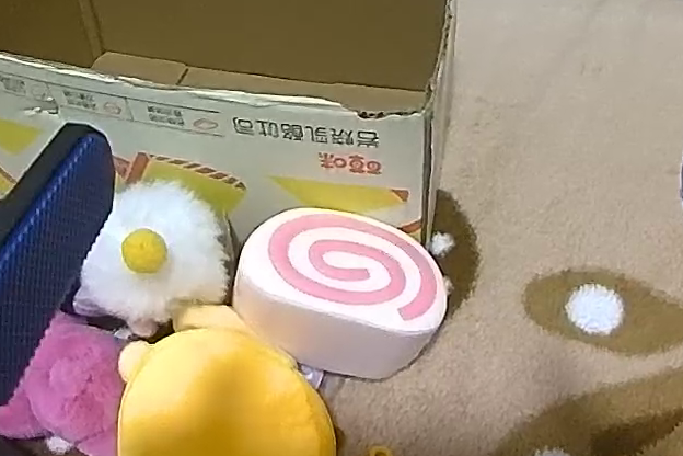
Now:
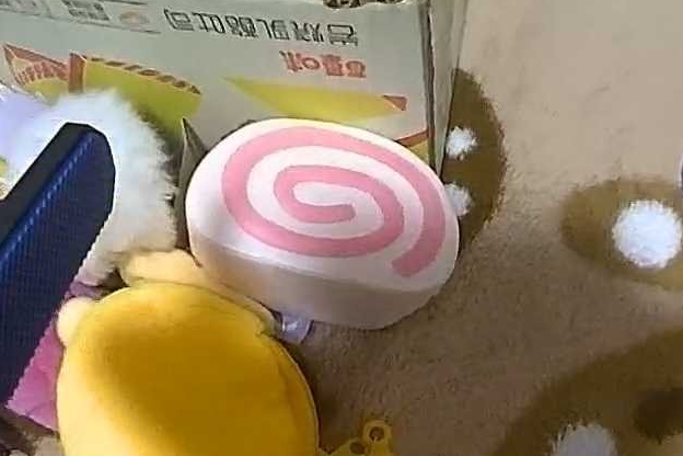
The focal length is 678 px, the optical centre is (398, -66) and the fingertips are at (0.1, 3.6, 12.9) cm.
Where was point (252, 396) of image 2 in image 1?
[281, 416]
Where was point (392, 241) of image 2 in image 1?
[397, 295]
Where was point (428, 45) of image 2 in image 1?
[428, 150]
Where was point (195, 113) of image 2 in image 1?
[238, 206]
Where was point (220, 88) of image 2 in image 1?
[263, 184]
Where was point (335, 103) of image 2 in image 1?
[353, 196]
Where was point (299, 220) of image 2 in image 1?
[327, 277]
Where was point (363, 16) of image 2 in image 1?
[385, 125]
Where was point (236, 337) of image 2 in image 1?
[272, 369]
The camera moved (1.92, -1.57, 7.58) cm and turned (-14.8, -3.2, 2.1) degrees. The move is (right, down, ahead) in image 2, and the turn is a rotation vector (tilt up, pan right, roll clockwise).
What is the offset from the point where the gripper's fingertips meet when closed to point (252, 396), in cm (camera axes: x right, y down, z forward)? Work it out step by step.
In image 1: (281, 416)
Lens distortion: too large to triangulate
Estimated depth ≈ 15.8 cm
Right of the camera ≈ -4.2 cm
Down from the camera ≈ 13.2 cm
From the fingertips = (right, down, depth) - fingertips = (-4.2, 13.2, 15.8) - (0.1, 3.6, 12.9) = (-4.3, 9.6, 2.9) cm
Between the fingers? no
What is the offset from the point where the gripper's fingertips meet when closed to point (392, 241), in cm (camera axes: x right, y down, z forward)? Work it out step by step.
In image 1: (397, 295)
Lens distortion: too large to triangulate
Estimated depth ≈ 18.1 cm
Right of the camera ≈ -0.2 cm
Down from the camera ≈ 8.8 cm
From the fingertips = (right, down, depth) - fingertips = (-0.2, 8.8, 18.1) - (0.1, 3.6, 12.9) = (-0.3, 5.2, 5.2) cm
Between the fingers? no
